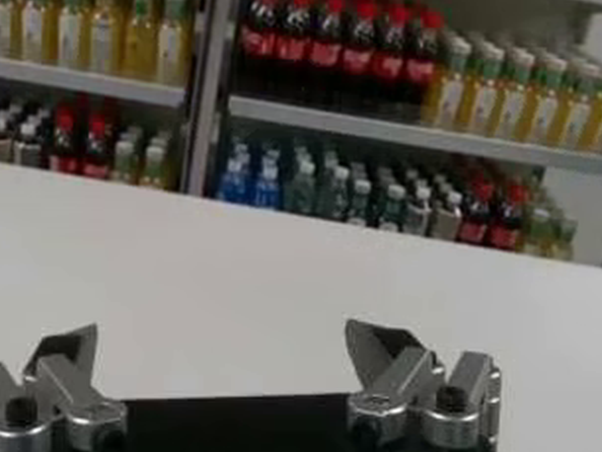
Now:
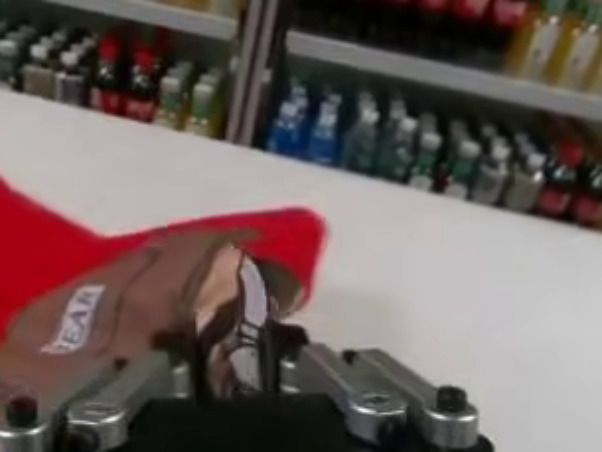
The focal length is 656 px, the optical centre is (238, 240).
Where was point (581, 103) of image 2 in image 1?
[487, 146]
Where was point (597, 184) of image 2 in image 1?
[507, 215]
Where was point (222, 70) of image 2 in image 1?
[170, 133]
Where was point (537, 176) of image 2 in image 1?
[456, 211]
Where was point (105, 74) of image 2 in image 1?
[62, 142]
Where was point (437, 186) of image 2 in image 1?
[371, 224]
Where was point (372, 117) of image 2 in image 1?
[309, 168]
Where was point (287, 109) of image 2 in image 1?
[232, 165]
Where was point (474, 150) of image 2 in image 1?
[400, 192]
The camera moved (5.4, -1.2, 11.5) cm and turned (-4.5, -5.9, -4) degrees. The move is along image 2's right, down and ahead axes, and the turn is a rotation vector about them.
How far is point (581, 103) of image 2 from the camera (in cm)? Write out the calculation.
Same point in image 1: (487, 146)
Lens distortion: small
Without the rotation = (487, 146) rotated by (4.5, 5.9, 4) degrees = (580, 108)
Shift in y = 108 - 103 = 5 px, too small to triangulate
Estimated depth: about 123.7 cm
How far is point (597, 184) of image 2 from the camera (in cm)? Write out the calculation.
Same point in image 1: (507, 215)
Lens distortion: small
Without the rotation = (507, 215) rotated by (4.5, 5.9, 4) degrees = (594, 183)
Shift in x = 594 - 597 = -3 px, too small to triangulate
Estimated depth: about 133.1 cm
